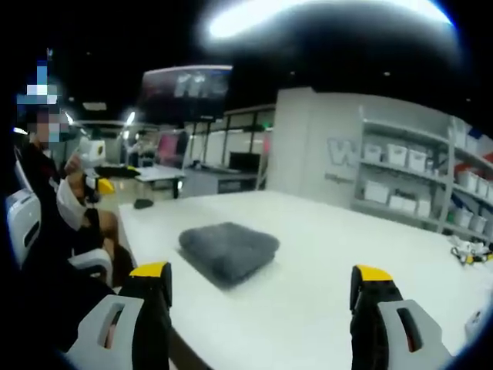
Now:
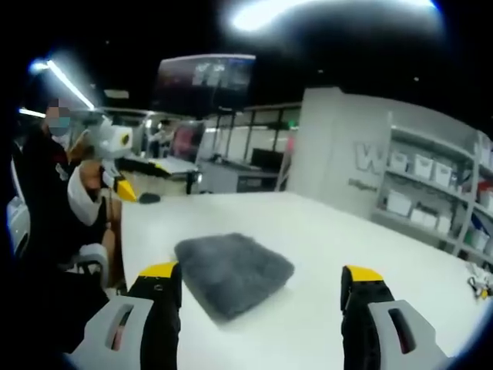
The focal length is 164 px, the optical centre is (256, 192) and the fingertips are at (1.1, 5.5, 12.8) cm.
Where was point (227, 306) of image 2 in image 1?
[229, 272]
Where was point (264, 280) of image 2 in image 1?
[256, 253]
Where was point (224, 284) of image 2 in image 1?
[225, 257]
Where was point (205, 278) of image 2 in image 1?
[208, 255]
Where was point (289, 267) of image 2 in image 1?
[275, 242]
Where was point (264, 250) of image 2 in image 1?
[253, 232]
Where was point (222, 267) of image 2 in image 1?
[220, 246]
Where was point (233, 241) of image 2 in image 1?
[226, 228]
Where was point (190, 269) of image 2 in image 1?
[194, 251]
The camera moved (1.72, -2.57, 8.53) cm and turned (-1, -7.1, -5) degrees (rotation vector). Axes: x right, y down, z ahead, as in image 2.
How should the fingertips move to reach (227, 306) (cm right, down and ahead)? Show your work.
Match in image 1: (229, 272)
Lens distortion: too large to triangulate
Depth by eye ≈ 19.5 cm
Right of the camera ≈ -4.3 cm
Down from the camera ≈ 16.7 cm
From the fingertips = (right, down, depth) - fingertips = (-4.3, 16.7, 19.5) - (1.1, 5.5, 12.8) = (-5.4, 11.2, 6.7) cm
Is that point where the fingertips would close? no
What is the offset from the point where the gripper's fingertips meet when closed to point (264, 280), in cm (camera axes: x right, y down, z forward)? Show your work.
Match in image 1: (256, 253)
Lens distortion: too large to triangulate
Depth by eye ≈ 25.4 cm
Right of the camera ≈ 1.4 cm
Down from the camera ≈ 15.4 cm
From the fingertips = (right, down, depth) - fingertips = (1.4, 15.4, 25.4) - (1.1, 5.5, 12.8) = (0.3, 9.9, 12.6) cm
Is that point where the fingertips would close? no
